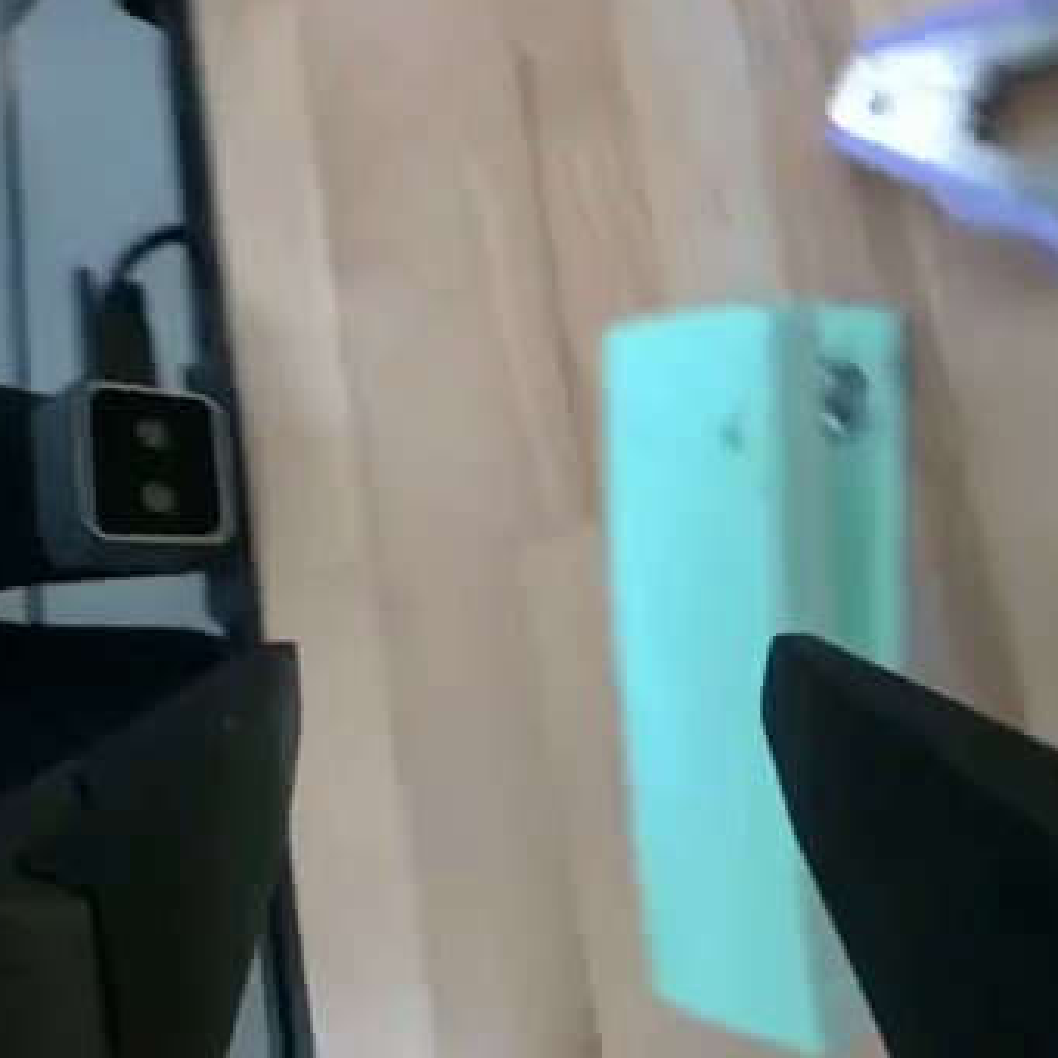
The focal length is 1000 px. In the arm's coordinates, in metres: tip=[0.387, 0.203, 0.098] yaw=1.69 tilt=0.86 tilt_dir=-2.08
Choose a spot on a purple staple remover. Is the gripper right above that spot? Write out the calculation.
Purple staple remover: pixel (916, 94)
Spot straight below the gripper: (739, 657)
Error right in the image ≈ 0.020 m
Error up in the image ≈ 0.090 m
Image right, in the arm's axes = (cos(yaw), sin(yaw)) = (cos(1.69), sin(1.69)) = (-0.119, 0.993)
Image up, in the arm's axes = (-sin(yaw), cos(yaw)) = (-0.993, -0.119)
Move = error right × image right + error up × image up = 0.020 × (-0.119, 0.993) + 0.090 × (-0.993, -0.119) = (-0.092, 0.009) m
Target = tip + move = (0.387, 0.203) + (-0.092, 0.009) = (0.295, 0.212) m
Length of the move = √((-0.092)² + 0.009²) = 0.092 m
Lined up (within 0.02 m)? 0.092 ≥ 0.02, so no
